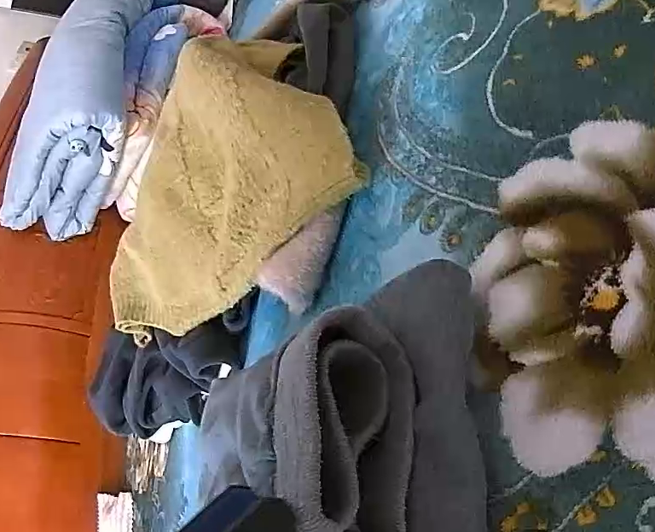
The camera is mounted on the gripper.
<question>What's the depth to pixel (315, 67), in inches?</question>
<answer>Pixel (315, 67) sits about 18.1 in away.</answer>
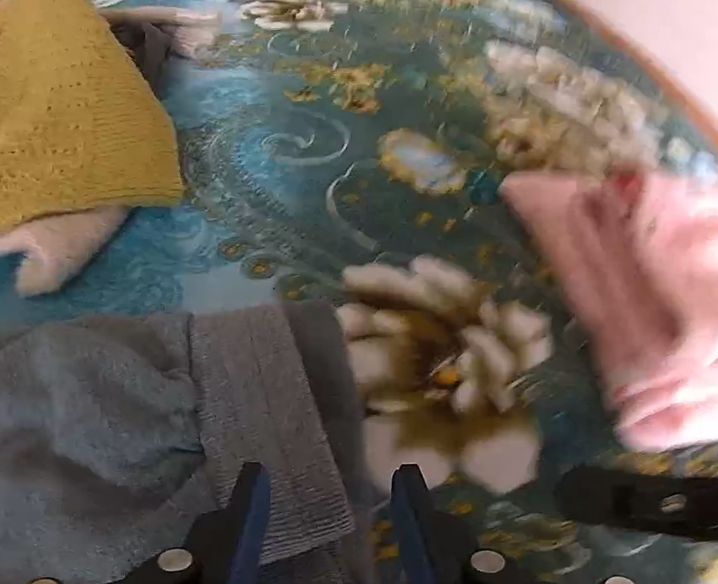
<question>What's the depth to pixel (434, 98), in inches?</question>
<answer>Pixel (434, 98) sits about 17.1 in away.</answer>
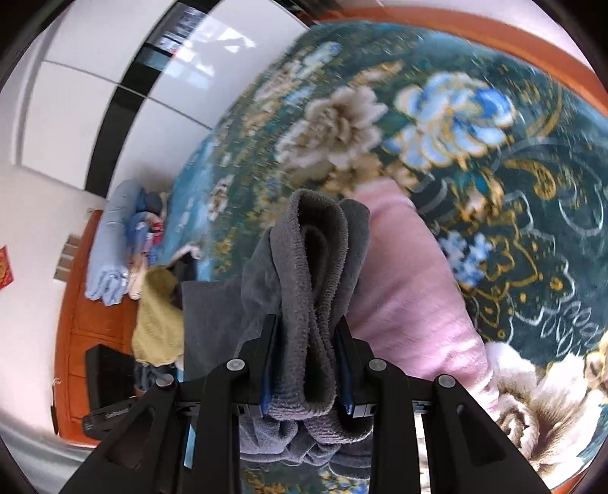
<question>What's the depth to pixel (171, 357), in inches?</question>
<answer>Pixel (171, 357) sits about 23.9 in away.</answer>
